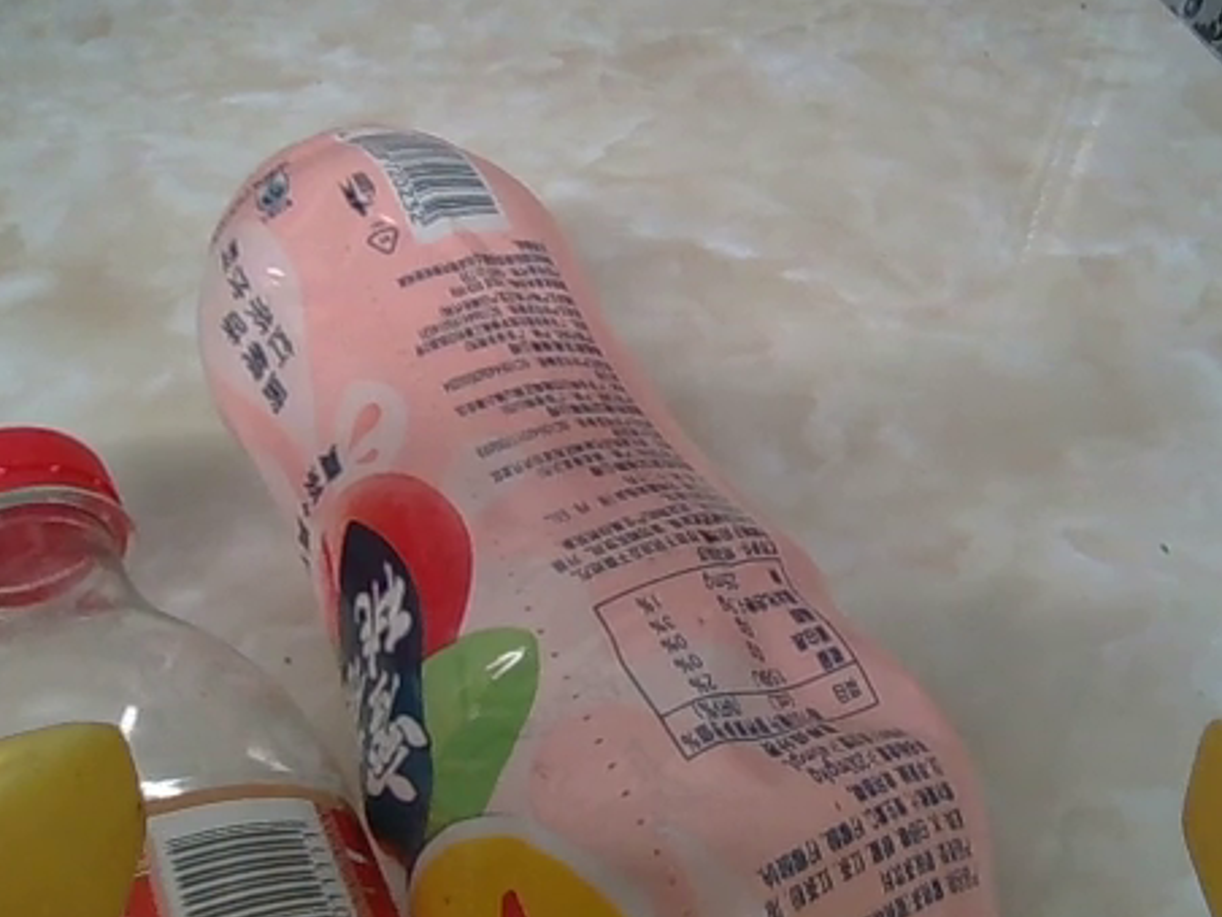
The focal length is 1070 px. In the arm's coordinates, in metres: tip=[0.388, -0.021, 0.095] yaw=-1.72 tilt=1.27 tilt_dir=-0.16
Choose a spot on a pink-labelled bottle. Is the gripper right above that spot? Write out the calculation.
Pink-labelled bottle: pixel (663, 793)
Where the gripper would land: (665, 845)
Error right in the picture ≈ 0.000 m
Error up in the picture ≈ 0.005 m
Picture right, in the arm's axes = (cos(yaw), sin(yaw)) = (cos(-1.72), sin(-1.72)) = (-0.149, -0.989)
Picture up, in the arm's axes = (-sin(yaw), cos(yaw)) = (0.989, -0.149)
Move = error right · picture right + error up · picture up = 0.000 · (-0.149, -0.989) + 0.005 · (0.989, -0.149) = (0.005, -0.001) m
New position = tip + move = (0.388, -0.021) + (0.005, -0.001) = (0.393, -0.022) m
Length of the move = √(0.005² + (-0.001)²) = 0.005 m
Lined up (within 0.02 m)? 0.005 < 0.02, so yes
